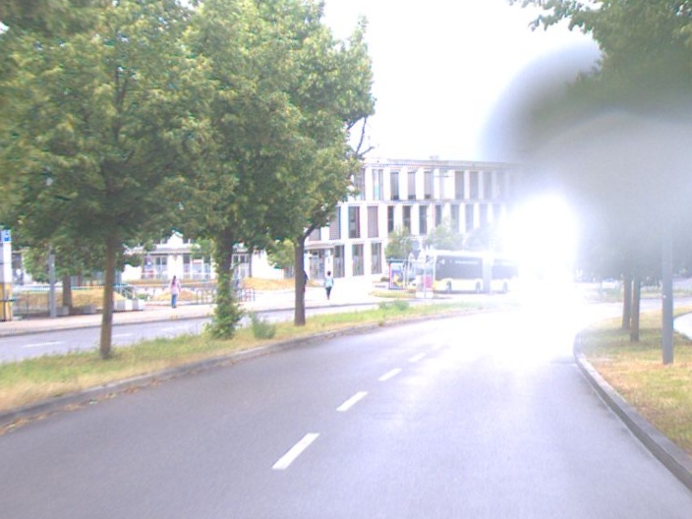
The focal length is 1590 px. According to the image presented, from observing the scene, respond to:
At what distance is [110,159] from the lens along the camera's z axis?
25551mm

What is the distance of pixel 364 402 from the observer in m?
19.6

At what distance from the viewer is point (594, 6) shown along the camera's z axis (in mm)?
16979

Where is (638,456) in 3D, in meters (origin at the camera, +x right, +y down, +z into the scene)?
(2.62, 1.68, 14.05)

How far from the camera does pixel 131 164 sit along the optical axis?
25969 millimetres

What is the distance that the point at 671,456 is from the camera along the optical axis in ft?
44.6

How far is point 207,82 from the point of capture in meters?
24.9

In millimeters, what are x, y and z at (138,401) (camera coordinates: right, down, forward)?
(-2573, 1680, 19933)

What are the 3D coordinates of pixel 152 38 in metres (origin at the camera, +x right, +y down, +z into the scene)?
(-3.04, -3.33, 25.43)

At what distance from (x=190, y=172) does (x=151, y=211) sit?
269 centimetres

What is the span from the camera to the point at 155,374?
23.4 metres

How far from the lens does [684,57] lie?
15.6 m

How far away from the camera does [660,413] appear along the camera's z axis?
55.5 feet
